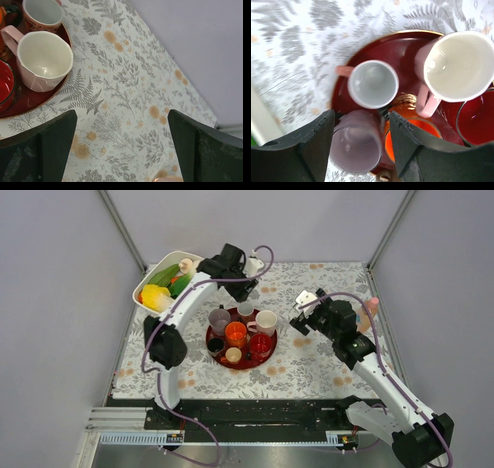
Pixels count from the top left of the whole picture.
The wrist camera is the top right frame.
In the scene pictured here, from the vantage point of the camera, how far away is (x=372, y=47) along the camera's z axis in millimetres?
302

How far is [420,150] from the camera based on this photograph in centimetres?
6.9

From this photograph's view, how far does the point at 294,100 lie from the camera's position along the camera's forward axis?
34.6 centimetres

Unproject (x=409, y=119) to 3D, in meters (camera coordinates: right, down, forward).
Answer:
(0.055, 0.041, 0.245)

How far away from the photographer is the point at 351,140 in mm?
315

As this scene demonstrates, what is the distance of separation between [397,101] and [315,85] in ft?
0.562

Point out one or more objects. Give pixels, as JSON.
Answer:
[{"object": "lilac glass", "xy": [355, 142]}]

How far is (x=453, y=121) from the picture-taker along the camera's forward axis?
0.251 m

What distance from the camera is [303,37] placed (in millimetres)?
314

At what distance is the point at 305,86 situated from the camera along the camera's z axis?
33.7 cm

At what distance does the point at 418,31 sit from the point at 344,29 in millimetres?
133

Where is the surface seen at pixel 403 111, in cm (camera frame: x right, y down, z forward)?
(5.2, 3.5, 27.9)

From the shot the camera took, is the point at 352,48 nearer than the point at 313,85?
Yes

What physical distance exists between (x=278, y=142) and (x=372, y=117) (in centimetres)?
24.0

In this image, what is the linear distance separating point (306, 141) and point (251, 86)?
35.1 centimetres

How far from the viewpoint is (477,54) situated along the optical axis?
0.661 ft

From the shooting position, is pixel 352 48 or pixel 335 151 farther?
pixel 352 48

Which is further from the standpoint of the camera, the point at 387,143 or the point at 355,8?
the point at 355,8
